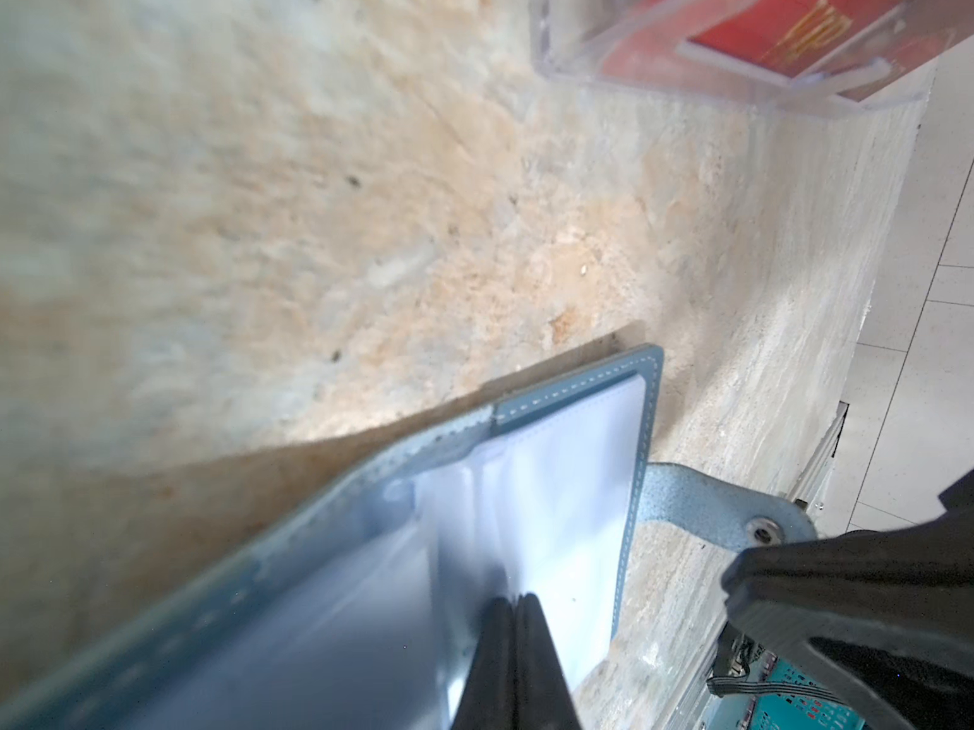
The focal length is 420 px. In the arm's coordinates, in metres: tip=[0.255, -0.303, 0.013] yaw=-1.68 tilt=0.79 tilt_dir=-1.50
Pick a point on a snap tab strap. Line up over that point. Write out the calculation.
Snap tab strap: pixel (683, 490)
Going straight down, the gripper lands at: (488, 602)
Offset right in the image ≈ 0.056 m
Offset up in the image ≈ 0.010 m
Image right, in the arm's axes = (cos(yaw), sin(yaw)) = (cos(-1.68), sin(-1.68)) = (-0.109, -0.994)
Image up, in the arm's axes = (-sin(yaw), cos(yaw)) = (0.994, -0.109)
Move = offset right × image right + offset up × image up = 0.056 × (-0.109, -0.994) + 0.010 × (0.994, -0.109) = (0.004, -0.057) m
Target = tip + move = (0.255, -0.303) + (0.004, -0.057) = (0.259, -0.360) m
Length of the move = √(0.004² + (-0.057)²) = 0.057 m
Lined up already (within 0.02 m)? 0.057 ≥ 0.02, so no
